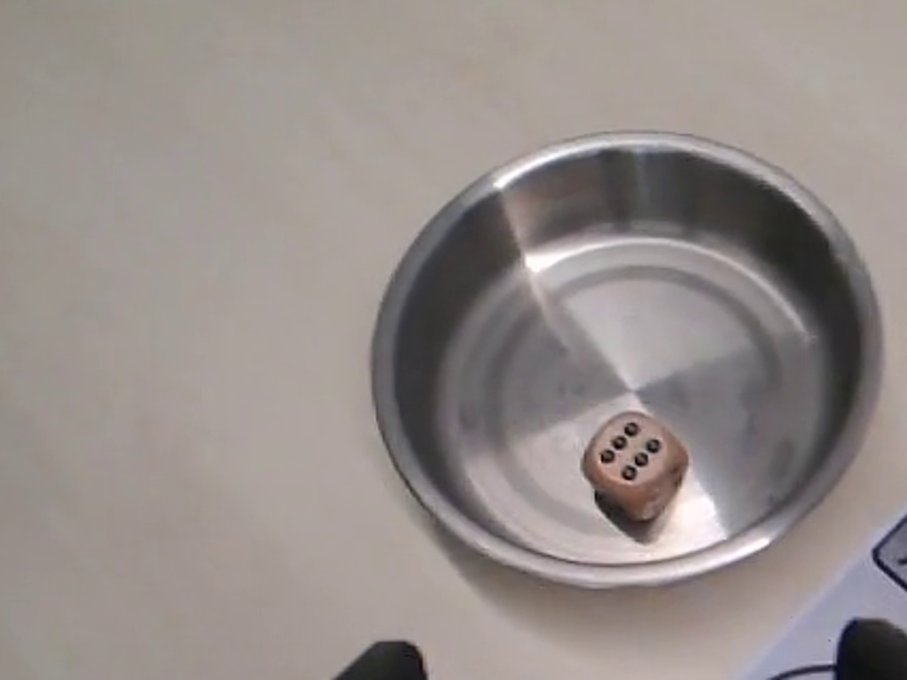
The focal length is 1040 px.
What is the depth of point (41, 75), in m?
0.52
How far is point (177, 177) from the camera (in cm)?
47.8
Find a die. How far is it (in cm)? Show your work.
Position in the image: (636, 462)
Edges: (601, 429), (670, 498)
Apparent span = √((670 - 601)² + (498 - 429)²) = 98 px
True span ≈ 3.5 cm
Distance = focal length × true span / apparent span = 1040 × 3.5 / 98 = 37.1 cm
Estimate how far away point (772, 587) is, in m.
0.37
